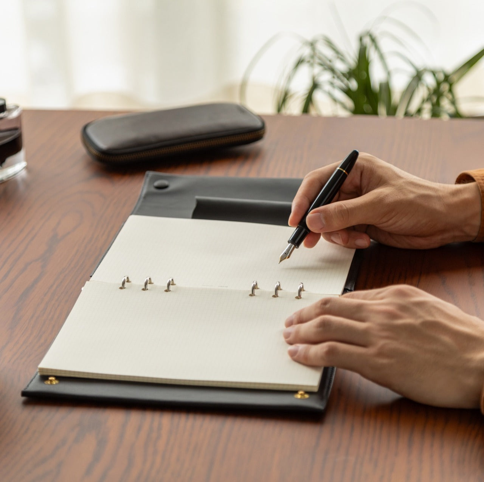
further back: the leather pen case or the cream notebook paper:
The leather pen case
the black fountain pen depth value:
31 in
width across the black leather binder:
9 in
the leather pen case longest dimension:
7 in
the black leather binder camera distance:
32 in
